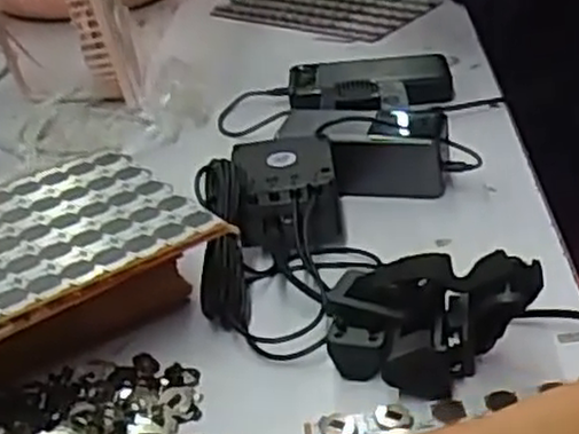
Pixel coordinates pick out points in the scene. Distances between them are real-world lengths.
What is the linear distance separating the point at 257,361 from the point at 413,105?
0.34 m

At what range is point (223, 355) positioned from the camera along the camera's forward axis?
0.50 metres

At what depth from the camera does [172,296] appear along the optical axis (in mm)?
547

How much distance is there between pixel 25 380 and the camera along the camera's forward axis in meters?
0.51

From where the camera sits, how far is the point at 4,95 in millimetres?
921

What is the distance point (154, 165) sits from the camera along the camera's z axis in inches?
30.99

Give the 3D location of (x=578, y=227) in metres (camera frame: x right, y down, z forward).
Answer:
(0.391, 0.012, 1.057)

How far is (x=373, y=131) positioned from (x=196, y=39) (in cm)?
49.6

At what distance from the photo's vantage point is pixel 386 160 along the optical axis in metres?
0.62

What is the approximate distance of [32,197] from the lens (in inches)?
21.63

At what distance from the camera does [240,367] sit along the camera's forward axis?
48.8 centimetres

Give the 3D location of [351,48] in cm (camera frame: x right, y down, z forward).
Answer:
(7.4, -19.0, 95.1)

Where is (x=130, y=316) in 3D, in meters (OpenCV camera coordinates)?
(-0.100, 0.066, 0.539)

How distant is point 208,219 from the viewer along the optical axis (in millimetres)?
490
